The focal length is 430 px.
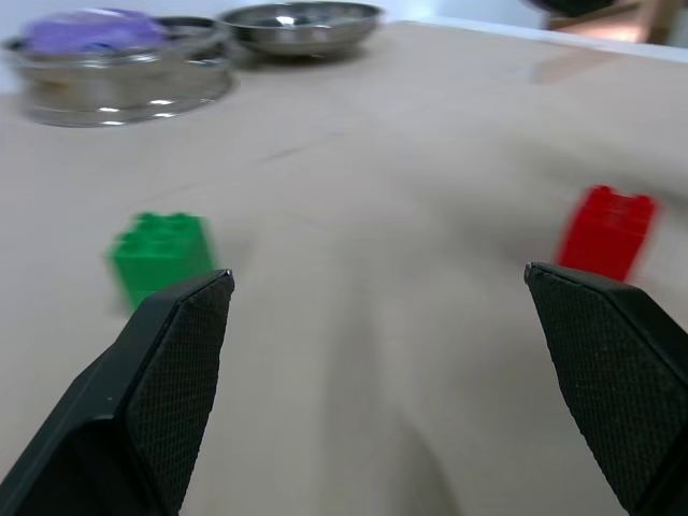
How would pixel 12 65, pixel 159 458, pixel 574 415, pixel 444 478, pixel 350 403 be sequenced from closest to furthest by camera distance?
pixel 159 458 → pixel 574 415 → pixel 444 478 → pixel 350 403 → pixel 12 65

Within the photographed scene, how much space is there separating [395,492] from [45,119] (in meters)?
0.48

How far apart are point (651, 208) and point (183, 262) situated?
0.688ft

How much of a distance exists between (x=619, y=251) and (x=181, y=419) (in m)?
0.19

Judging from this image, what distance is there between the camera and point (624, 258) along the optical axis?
18.5 cm

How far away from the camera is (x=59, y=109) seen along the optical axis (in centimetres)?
41.2

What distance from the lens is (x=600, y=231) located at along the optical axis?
185mm

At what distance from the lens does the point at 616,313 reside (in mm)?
70

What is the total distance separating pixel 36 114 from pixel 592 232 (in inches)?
19.82

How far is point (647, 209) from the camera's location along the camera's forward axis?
0.619ft

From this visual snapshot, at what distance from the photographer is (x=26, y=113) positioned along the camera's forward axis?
0.47m

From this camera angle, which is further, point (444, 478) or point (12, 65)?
point (12, 65)

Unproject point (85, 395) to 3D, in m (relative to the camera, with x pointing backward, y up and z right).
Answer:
(-0.058, -0.019, -0.036)

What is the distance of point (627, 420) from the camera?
6.7 cm

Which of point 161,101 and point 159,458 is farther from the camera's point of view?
point 161,101

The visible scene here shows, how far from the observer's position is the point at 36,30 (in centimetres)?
45.0

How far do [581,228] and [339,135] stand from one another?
233mm

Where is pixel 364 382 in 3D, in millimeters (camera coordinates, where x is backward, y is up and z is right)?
(-169, -49, 8)

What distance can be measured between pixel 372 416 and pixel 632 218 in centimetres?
14.3

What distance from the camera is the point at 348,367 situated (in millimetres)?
175

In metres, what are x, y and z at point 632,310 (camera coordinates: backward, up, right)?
(-0.070, -0.008, 0.048)

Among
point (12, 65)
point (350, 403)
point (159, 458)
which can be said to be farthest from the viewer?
point (12, 65)

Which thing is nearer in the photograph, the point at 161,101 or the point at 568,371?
the point at 568,371
